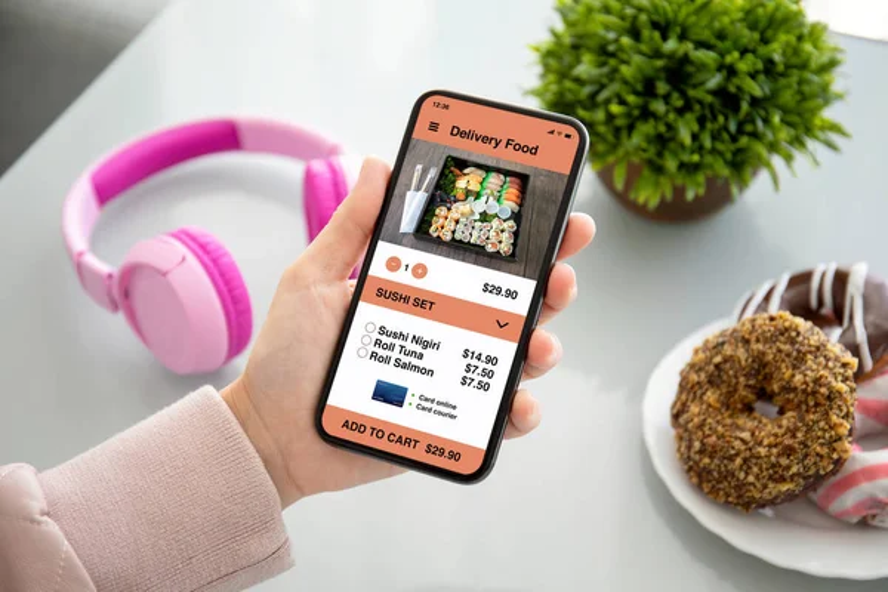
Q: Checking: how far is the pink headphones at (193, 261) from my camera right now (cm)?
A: 66 centimetres
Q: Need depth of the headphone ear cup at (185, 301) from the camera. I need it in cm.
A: 65 centimetres
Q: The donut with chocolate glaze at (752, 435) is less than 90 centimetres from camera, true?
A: Yep
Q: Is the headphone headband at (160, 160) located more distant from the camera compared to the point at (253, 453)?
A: Yep
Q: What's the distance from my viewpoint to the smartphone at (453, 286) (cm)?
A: 59 centimetres
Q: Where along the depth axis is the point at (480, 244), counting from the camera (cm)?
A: 59 centimetres
